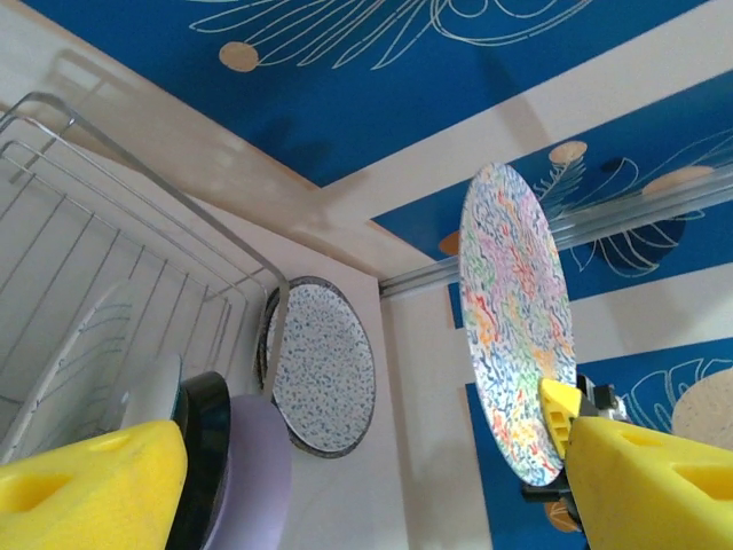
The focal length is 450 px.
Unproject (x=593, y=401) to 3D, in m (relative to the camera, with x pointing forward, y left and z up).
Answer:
(0.442, -0.224, -0.126)

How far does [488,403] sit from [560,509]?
0.60m

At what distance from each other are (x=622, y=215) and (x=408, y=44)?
547mm

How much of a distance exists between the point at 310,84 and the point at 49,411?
14.64 inches

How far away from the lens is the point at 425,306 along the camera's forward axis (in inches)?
38.28

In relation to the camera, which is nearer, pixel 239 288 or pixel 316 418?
pixel 239 288

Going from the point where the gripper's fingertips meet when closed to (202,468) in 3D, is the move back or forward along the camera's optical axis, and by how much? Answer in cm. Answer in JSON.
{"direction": "forward", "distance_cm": 19.6}

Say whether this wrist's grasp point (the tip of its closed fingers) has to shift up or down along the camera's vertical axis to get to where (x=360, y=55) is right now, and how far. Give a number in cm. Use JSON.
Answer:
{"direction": "up", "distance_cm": 24.6}

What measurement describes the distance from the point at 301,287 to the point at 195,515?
43.5 cm

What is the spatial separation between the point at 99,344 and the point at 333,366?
0.41 meters

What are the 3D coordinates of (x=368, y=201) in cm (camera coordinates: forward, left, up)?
(68.6, -0.2, 11.1)

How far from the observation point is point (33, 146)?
1.431 feet

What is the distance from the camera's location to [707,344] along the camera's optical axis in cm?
68.7

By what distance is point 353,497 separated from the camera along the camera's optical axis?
0.70 meters

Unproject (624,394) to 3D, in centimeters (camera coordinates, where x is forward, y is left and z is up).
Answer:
(73.0, -42.1, -19.7)

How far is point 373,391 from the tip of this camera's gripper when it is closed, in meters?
0.70

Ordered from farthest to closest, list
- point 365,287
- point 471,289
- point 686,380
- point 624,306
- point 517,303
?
point 365,287
point 624,306
point 686,380
point 517,303
point 471,289

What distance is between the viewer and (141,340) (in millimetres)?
467

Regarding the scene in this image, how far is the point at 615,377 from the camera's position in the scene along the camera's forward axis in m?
0.74

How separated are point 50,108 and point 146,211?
0.439 ft

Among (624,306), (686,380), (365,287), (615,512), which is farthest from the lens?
(365,287)

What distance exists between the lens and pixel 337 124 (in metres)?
0.52

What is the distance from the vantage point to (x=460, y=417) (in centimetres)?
87.0

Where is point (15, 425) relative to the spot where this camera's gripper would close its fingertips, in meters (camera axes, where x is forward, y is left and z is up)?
(0.092, 0.148, -0.028)

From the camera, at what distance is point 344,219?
0.73m

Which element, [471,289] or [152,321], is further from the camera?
[152,321]
